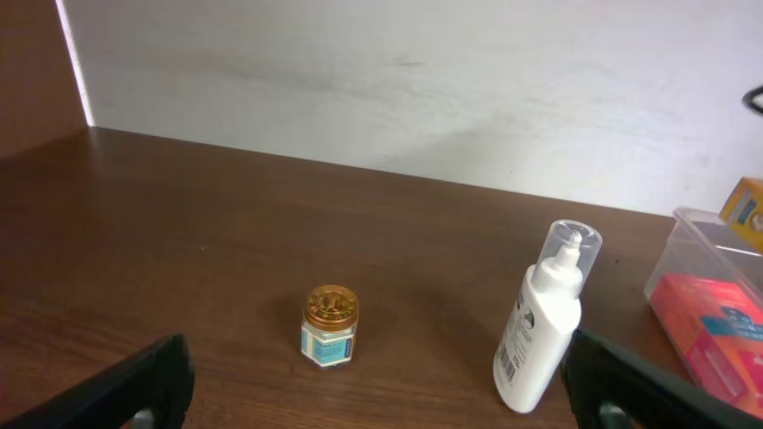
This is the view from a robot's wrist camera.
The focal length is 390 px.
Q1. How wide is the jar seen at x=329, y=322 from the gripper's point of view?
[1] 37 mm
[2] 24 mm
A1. 1

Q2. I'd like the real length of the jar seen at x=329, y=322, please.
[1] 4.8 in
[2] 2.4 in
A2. 2

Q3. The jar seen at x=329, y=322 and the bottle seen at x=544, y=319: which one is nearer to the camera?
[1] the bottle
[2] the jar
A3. 1

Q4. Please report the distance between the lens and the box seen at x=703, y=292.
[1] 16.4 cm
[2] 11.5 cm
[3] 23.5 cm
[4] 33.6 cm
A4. 4

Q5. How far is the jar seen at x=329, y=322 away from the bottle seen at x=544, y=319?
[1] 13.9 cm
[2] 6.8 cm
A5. 1

